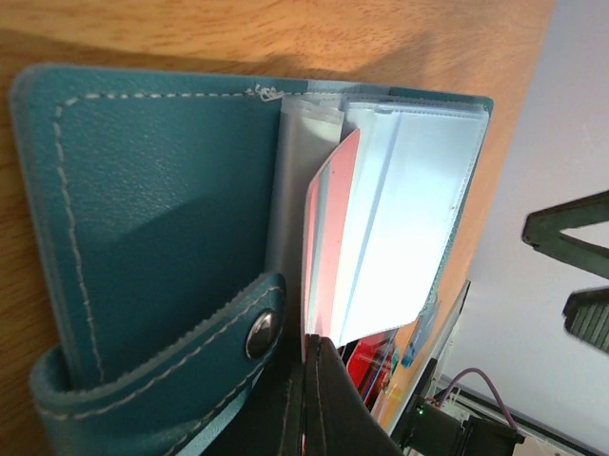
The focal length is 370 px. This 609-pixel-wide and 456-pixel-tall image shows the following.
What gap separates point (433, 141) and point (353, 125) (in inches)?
1.47

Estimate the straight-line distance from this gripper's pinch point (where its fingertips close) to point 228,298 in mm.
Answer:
25

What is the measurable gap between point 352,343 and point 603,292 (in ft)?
0.324

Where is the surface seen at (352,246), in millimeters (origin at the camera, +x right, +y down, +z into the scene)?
(18, 7, 128)

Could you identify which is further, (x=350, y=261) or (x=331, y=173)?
(x=350, y=261)

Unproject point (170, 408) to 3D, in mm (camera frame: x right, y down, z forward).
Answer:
(-22, 30, 61)

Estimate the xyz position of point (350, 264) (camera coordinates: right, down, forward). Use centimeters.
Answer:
(1.7, 1.4, 13.1)

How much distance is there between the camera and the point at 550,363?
694 mm

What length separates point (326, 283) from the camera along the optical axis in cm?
11.1

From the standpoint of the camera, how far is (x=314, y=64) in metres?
0.091

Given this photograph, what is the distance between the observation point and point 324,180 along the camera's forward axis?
90 millimetres

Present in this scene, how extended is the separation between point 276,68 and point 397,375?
0.334m

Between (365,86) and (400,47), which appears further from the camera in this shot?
(400,47)

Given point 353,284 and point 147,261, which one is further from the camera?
point 353,284

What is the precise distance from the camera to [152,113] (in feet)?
0.183

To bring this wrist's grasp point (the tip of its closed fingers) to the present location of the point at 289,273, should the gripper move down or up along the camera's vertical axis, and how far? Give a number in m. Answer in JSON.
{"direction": "up", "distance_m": 0.022}

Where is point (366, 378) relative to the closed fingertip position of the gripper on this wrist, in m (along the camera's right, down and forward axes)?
(0.037, 0.054, 0.117)

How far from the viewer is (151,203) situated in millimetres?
61

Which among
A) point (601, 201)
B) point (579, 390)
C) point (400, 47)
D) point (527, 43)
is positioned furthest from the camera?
point (579, 390)

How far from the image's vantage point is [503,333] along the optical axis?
731 mm

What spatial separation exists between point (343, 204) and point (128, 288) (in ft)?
0.212

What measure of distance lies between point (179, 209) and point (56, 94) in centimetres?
2.6

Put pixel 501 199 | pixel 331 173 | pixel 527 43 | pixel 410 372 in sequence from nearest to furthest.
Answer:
pixel 331 173 → pixel 527 43 → pixel 410 372 → pixel 501 199

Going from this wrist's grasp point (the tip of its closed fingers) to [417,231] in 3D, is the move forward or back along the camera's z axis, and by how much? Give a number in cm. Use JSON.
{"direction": "forward", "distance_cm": 4.9}

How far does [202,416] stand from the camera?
0.068m

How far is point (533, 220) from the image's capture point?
0.160 metres
